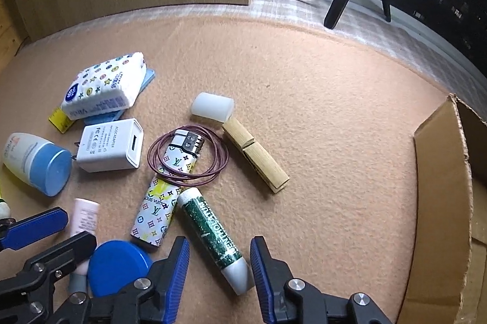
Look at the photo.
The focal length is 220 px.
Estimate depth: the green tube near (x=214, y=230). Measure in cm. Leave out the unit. 12.4
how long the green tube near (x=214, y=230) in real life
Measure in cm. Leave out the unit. 7.1
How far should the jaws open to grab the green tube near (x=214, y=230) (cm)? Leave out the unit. 1.5
